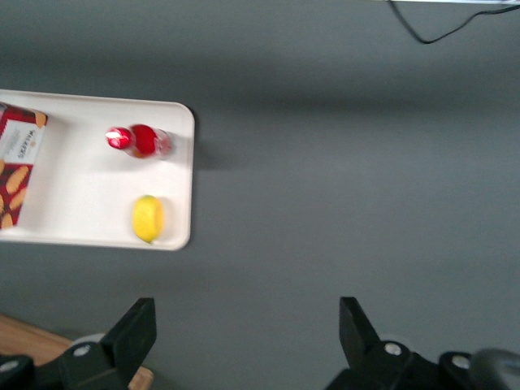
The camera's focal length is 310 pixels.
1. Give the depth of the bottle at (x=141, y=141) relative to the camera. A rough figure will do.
45 cm
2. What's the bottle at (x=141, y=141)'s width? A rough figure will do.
5 cm
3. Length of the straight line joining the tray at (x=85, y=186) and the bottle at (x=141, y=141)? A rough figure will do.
20 cm
